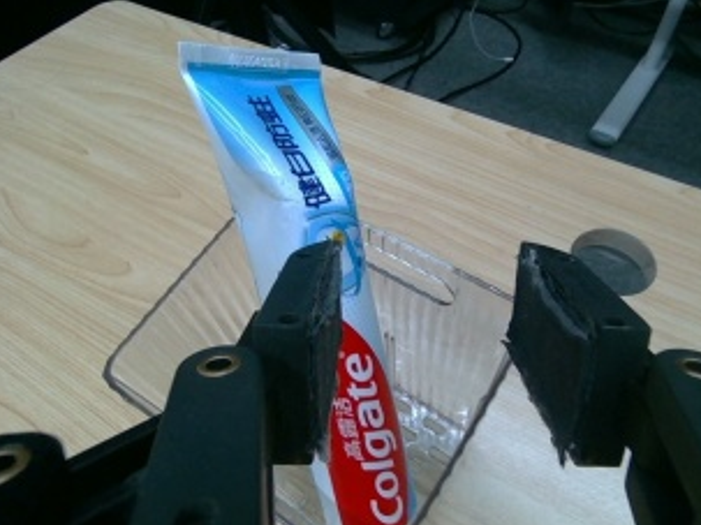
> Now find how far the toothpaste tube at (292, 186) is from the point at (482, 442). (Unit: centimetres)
15.9
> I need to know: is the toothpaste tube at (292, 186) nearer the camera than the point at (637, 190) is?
yes
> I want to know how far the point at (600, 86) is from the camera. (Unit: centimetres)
135.3
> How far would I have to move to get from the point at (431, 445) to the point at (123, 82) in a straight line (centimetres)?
39.7
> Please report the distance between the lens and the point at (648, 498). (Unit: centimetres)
6.4
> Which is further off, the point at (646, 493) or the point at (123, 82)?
point at (123, 82)
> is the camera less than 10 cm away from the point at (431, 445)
no
